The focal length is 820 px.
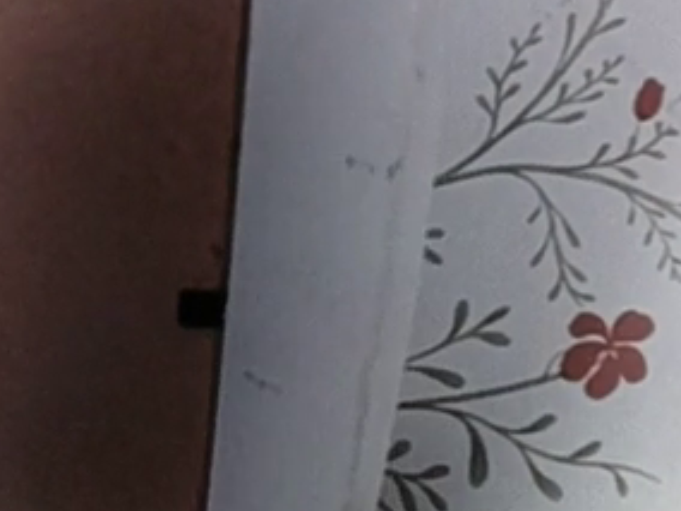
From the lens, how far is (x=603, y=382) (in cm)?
15.3

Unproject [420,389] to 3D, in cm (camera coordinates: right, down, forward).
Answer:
(1.6, 2.7, 16.2)

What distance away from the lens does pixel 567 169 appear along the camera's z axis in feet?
0.507

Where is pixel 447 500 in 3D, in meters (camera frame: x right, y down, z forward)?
(0.023, 0.049, 0.161)

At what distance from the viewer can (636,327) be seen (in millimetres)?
151

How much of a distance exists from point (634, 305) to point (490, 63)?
5.5cm

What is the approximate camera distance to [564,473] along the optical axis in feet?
0.507

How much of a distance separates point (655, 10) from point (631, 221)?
41mm

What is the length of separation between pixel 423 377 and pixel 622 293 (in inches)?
1.66

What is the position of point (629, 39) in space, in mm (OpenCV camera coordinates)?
(58, -40, 151)

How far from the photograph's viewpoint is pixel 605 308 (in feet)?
0.502

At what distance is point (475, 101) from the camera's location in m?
0.159

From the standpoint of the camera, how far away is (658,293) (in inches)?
5.91

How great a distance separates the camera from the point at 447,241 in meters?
0.161

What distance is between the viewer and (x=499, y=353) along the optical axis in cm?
15.8
